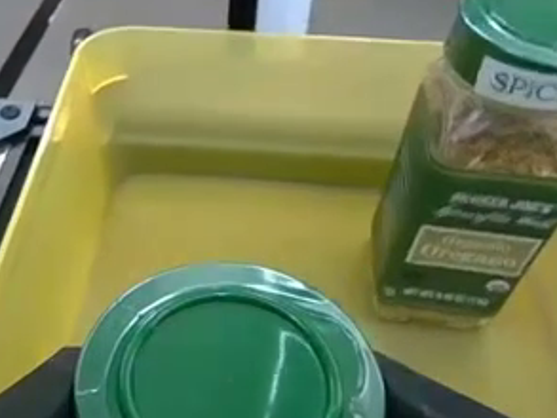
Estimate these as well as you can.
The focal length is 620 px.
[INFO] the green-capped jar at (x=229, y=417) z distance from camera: 3 inches
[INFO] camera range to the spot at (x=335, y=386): 3 inches
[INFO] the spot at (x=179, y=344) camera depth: 3 inches
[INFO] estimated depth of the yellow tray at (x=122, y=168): 10 inches
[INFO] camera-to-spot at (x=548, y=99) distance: 6 inches
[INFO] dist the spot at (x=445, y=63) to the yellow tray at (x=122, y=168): 5 inches
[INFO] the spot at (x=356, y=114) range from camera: 10 inches
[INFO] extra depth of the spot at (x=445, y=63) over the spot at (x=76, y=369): 3 inches
